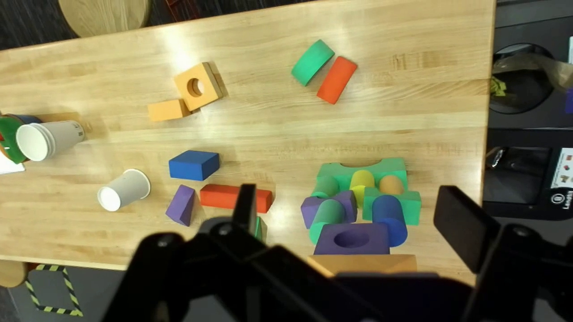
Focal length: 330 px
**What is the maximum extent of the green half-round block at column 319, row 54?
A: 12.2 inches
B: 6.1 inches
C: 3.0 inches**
C

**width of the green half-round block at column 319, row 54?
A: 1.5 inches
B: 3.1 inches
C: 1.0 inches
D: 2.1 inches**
A

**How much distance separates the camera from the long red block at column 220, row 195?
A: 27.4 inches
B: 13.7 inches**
A

